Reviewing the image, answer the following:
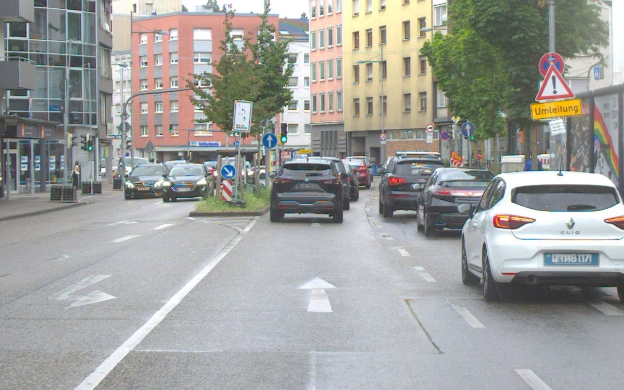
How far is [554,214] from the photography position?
17590 mm

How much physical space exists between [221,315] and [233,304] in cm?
73

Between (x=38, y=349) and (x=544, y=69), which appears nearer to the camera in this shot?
(x=38, y=349)

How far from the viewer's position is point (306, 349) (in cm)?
1338

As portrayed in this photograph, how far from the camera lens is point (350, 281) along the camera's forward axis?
70.6 feet

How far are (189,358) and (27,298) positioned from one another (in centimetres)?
597

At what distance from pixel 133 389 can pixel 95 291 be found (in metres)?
8.10

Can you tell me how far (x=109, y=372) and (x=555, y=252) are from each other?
694cm

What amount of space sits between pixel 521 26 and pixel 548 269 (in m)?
21.5

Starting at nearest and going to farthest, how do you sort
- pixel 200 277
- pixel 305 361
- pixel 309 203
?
pixel 305 361, pixel 200 277, pixel 309 203

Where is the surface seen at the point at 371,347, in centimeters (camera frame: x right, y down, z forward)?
(50, 125, 1375)

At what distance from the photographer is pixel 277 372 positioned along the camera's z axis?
12.1 meters

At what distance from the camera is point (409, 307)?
17636 mm

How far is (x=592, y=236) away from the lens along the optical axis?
17491mm

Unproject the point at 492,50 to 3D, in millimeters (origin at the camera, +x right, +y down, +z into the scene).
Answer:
(5177, -4136, 47700)

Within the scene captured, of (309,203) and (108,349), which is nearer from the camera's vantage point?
(108,349)

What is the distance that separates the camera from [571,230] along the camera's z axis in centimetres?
1746

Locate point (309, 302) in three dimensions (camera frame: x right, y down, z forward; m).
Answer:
(-0.03, 1.17, 18.21)

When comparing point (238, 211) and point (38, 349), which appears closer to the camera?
point (38, 349)

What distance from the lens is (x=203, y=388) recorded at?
1109 cm

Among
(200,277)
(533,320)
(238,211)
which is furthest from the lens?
(238,211)

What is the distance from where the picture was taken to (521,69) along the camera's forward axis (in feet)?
128

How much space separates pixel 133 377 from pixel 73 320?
4.25 metres
